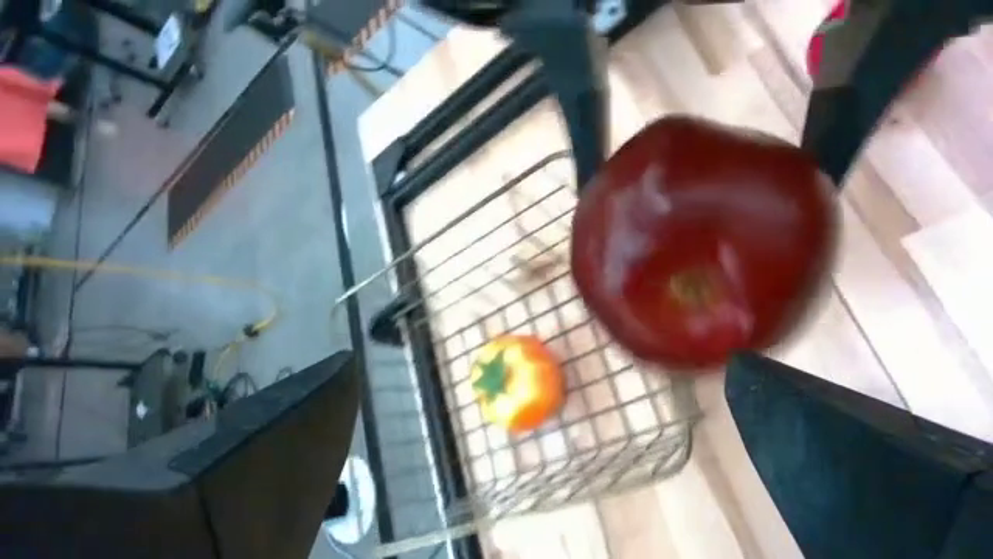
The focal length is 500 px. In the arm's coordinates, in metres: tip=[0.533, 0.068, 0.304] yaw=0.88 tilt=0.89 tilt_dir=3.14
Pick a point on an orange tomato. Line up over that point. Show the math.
Orange tomato: at (518, 381)
Spot straight below the gripper: (793, 414)
Gap right in the picture: about -0.181 m
Gap up in the picture: about 0.029 m
Picture right, in the arm's axes = (cos(yaw), sin(yaw)) = (cos(0.88), sin(0.88)) = (0.637, 0.771)
Picture up, in the arm's axes = (-sin(yaw), cos(yaw)) = (-0.771, 0.637)
Move = gap right * picture right + gap up * picture up = -0.181 * (0.637, 0.771) + 0.029 * (-0.771, 0.637) = (-0.138, -0.121) m
Goal = tip + move = (0.533, 0.068) + (-0.138, -0.121) = (0.395, -0.053) m
Distance to move = sqrt((-0.138)^2 + (-0.121)^2) = 0.184 m
Already lined up (within 0.02 m)? 0.184 >= 0.02, so no
